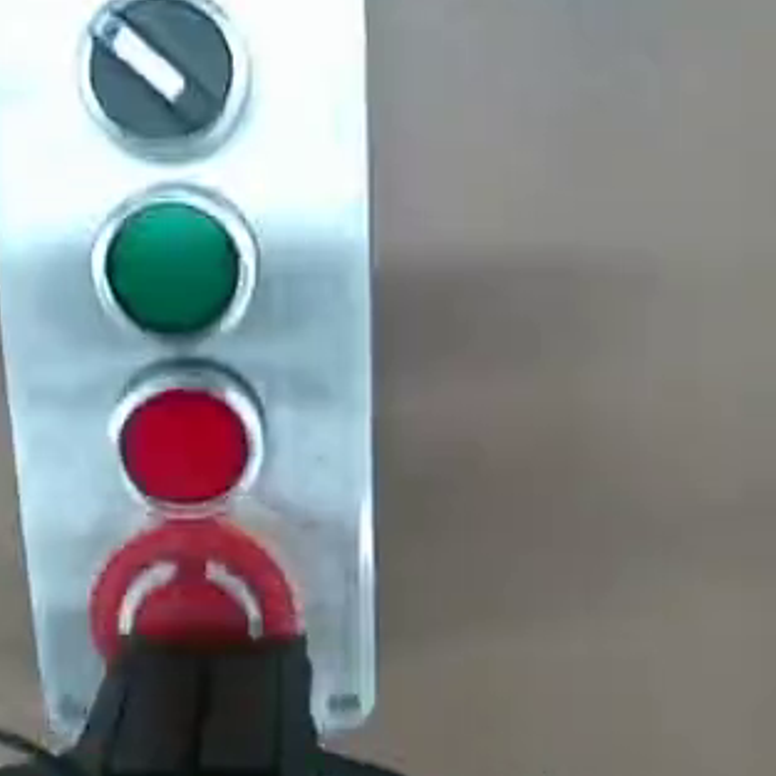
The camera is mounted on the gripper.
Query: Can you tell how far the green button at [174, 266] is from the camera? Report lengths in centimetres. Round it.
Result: 17cm or so.
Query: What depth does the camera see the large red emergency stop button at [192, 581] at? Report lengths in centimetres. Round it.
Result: Its depth is about 17cm.
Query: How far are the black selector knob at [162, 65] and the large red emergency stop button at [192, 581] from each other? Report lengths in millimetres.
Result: 90mm or so.
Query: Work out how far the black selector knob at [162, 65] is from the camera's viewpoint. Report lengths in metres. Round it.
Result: About 0.16m.
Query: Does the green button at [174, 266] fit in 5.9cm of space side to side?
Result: Yes.
